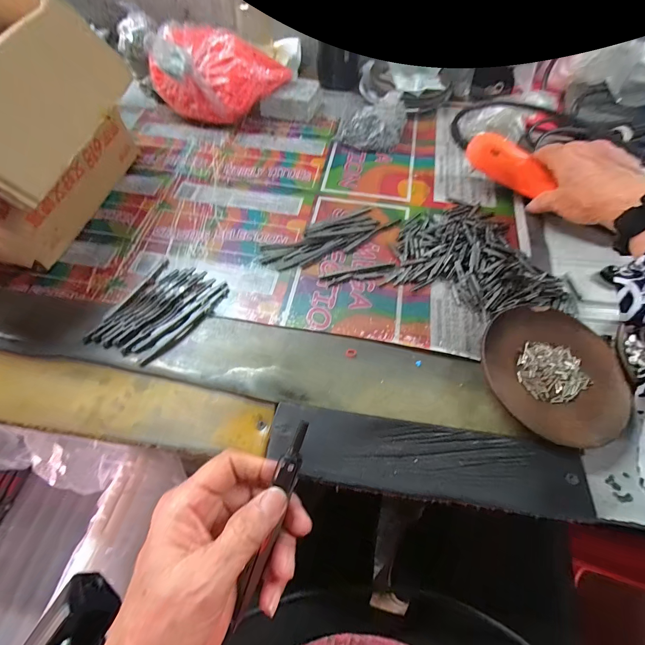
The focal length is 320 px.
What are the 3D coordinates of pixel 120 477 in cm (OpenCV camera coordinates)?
(-21.4, 16.4, 34.0)

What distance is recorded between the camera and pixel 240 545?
0.557 feet

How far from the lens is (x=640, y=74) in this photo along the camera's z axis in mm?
387

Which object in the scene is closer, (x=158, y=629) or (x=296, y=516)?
(x=158, y=629)

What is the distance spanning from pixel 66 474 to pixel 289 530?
28.3 cm

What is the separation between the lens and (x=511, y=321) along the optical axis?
0.905 ft

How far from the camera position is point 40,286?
0.320 metres

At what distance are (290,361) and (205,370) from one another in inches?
2.83

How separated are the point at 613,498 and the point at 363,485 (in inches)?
7.05

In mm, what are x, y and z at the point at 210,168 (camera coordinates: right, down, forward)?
(-143, -198, 411)

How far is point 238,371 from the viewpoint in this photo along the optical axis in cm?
26.9

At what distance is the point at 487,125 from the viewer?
41.3 centimetres

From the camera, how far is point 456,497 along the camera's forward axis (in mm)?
224

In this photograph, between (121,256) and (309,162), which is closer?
(121,256)

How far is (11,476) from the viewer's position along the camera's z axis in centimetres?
49.4

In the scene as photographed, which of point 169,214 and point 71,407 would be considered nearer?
point 71,407

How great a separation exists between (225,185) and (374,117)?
20.7 centimetres

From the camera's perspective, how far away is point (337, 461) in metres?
0.234

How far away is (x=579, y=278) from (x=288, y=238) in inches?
11.90

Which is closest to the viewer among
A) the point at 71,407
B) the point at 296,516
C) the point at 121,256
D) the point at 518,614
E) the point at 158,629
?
the point at 158,629

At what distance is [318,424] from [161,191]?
1.103ft

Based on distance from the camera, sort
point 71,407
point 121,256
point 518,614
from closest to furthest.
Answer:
1. point 71,407
2. point 121,256
3. point 518,614

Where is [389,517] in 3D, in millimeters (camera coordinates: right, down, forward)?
(159, 465, 765)
